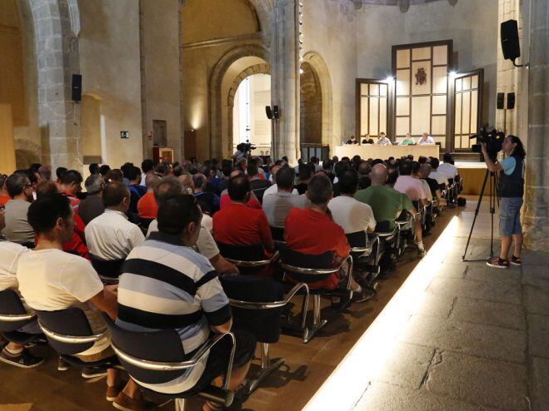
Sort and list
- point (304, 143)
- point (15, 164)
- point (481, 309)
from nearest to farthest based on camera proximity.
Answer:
point (481, 309)
point (15, 164)
point (304, 143)

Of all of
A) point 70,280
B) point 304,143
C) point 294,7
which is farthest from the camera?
point 304,143

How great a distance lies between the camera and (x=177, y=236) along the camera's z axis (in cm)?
204

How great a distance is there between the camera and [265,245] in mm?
3434

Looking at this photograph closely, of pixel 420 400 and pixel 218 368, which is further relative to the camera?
pixel 420 400

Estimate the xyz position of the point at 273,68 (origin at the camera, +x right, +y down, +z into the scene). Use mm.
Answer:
(-28, -4339, 14873)

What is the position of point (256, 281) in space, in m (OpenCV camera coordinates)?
(-0.10, 0.41, 2.54)

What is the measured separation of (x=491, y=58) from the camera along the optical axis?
16.5 meters

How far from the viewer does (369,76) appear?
18.8m

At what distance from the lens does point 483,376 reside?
2892 mm

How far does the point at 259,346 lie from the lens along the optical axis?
3.14 metres

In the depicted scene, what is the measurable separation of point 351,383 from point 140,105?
9.56 m

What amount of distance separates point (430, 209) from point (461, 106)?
11.9 m

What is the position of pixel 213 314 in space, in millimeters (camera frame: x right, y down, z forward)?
(-262, 469, 2025)

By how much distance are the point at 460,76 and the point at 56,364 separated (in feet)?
56.4

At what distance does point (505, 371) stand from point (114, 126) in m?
9.58

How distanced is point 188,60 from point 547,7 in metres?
13.7

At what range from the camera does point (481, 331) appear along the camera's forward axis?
3.53 meters

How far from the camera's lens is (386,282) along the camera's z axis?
4.66 meters

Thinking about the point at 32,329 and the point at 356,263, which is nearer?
the point at 32,329

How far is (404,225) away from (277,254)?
7.23 ft

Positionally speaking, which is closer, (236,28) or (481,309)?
(481,309)

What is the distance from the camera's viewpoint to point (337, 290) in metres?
3.50
